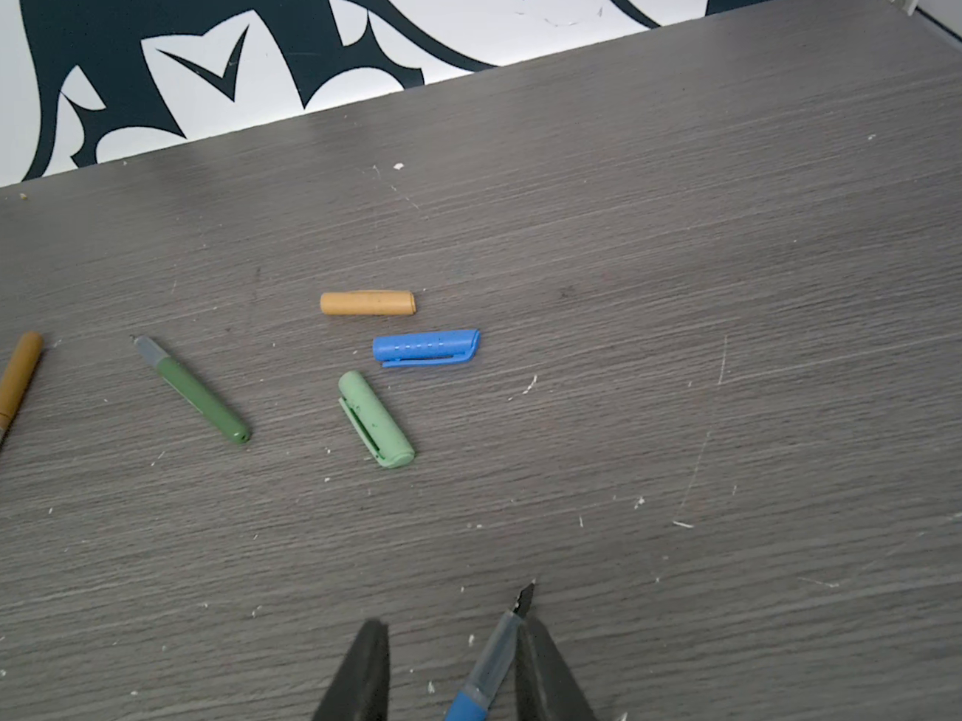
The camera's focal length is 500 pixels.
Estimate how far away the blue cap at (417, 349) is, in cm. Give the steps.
Physical span ≈ 5.8 cm
Edges: (372, 353), (478, 345)
Apparent span = √((478 − 372)² + (353 − 345)²) = 106 px
Distance = focal length × physical span / apparent span = 500 × 5.8 / 106 = 27.4 cm
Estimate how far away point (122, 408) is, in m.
0.295
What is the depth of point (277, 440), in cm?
26.3
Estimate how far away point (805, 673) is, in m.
0.171
